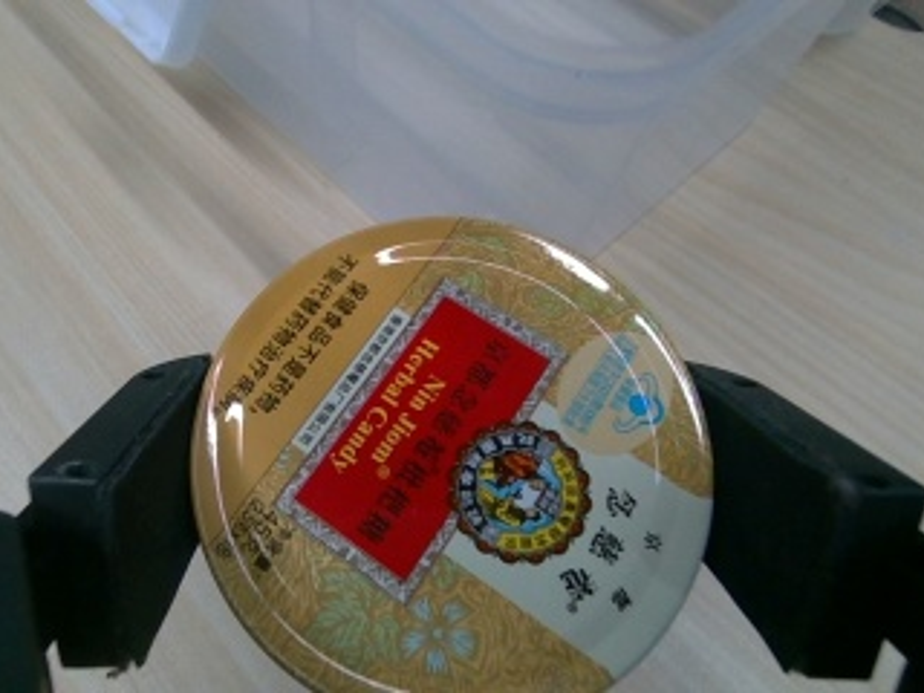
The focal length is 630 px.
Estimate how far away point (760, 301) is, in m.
0.224
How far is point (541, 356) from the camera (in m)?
0.077
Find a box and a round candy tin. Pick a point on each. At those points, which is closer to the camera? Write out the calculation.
Box: at (529, 114), depth ≈ 26.0 cm
Round candy tin: at (454, 460), depth ≈ 7.3 cm
Comparison: 7.3 < 26.0
Closer: round candy tin
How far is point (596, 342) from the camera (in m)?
0.077
